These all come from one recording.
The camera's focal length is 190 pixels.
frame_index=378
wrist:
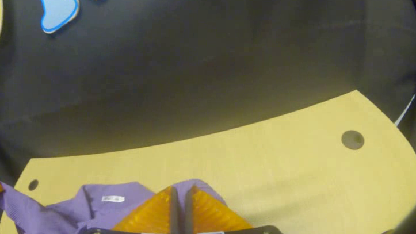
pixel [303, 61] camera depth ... 31 cm
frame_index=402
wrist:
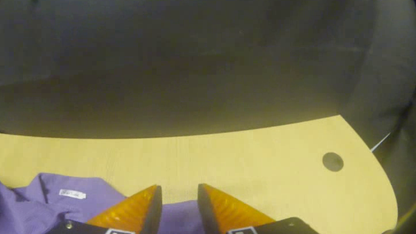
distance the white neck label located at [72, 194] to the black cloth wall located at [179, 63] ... 30 cm
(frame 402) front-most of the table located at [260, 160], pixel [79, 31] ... Pixel [79, 31]
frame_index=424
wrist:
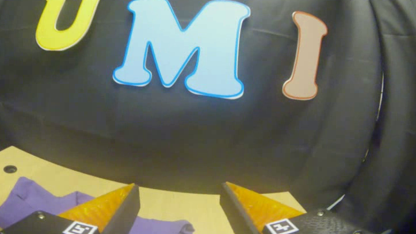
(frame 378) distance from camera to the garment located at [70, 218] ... 24 cm
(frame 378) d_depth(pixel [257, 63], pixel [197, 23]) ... 6 cm
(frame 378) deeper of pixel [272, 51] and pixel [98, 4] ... Pixel [272, 51]
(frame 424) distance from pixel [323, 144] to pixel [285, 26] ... 45 cm
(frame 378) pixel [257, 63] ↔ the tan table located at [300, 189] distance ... 25 cm
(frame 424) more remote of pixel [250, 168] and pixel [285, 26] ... Pixel [250, 168]
